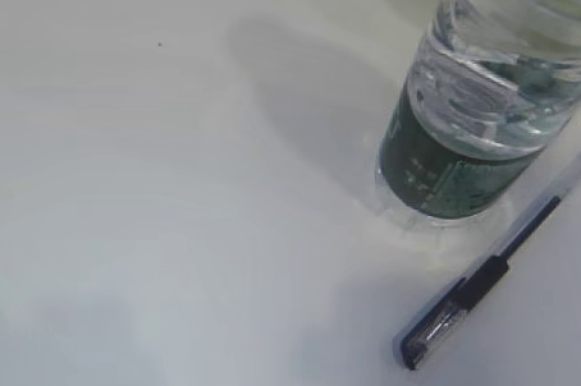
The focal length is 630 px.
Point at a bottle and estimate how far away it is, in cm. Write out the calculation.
Position in the image: (506, 65)
Edge pixels: (416, 58), (567, 121)
Size in the image = √((567 − 416)² + (121 − 58)²) = 164 px
Real size ≈ 5.5 cm
Distance = focal length × real size ÷ size in the image = 630 × 5.5 ÷ 164 = 21.1 cm
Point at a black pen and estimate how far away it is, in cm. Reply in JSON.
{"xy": [466, 294], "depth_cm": 29.4}
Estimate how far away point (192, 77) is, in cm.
33.6
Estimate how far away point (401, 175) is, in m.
0.269
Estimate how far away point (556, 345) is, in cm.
29.2
